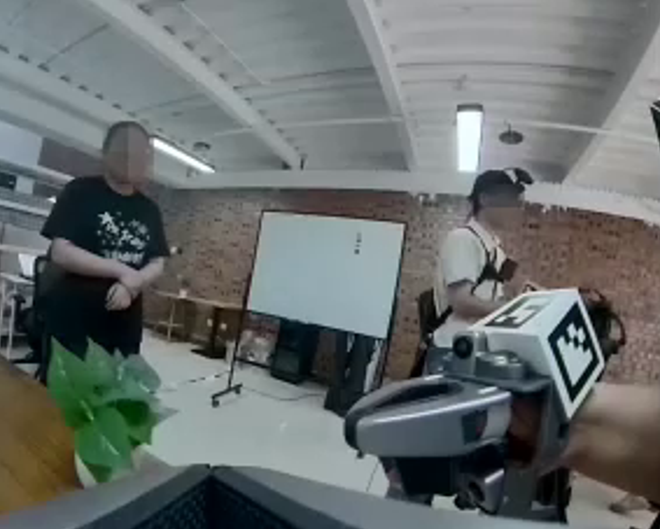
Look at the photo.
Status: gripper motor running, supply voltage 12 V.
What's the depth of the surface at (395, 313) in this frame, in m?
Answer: ~2.70 metres
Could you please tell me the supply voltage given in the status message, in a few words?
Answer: 12 V
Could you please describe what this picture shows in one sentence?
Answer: An indoor room with a brick wall, where two people stand near a whiteboard, with a leafy plant and a handheld gripper device in the foreground.
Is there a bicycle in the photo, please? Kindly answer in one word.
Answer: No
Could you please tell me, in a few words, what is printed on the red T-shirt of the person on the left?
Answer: The T-shirt is black, with a white print.
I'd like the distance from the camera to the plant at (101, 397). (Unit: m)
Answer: ~0.31 metres
